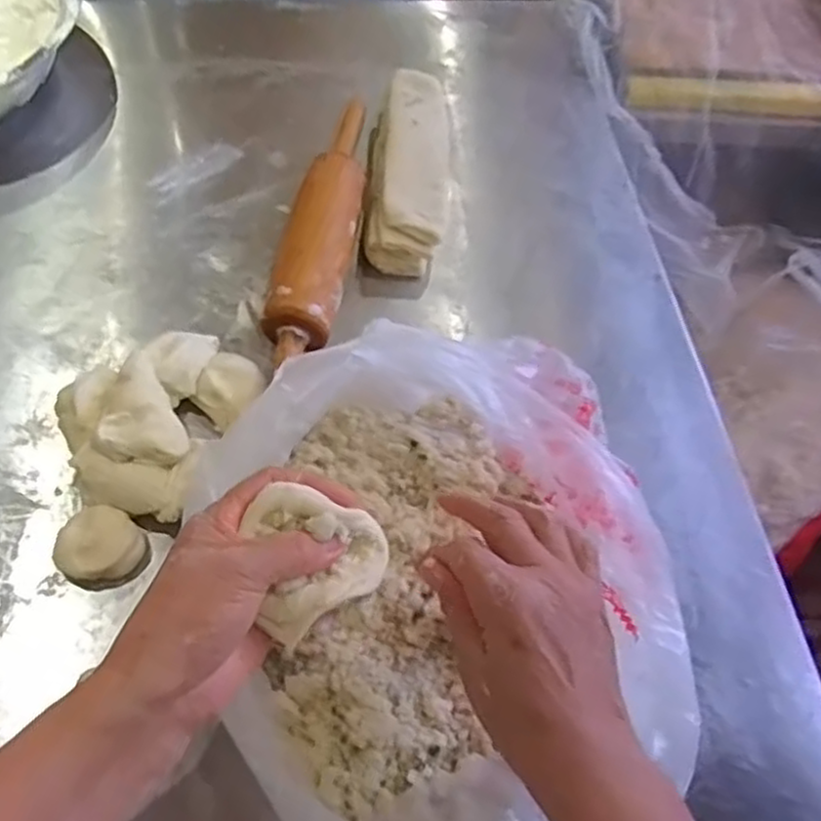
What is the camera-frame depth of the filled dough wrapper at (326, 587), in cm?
37.2
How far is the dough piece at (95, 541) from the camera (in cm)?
48.1
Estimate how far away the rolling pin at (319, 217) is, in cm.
60.1
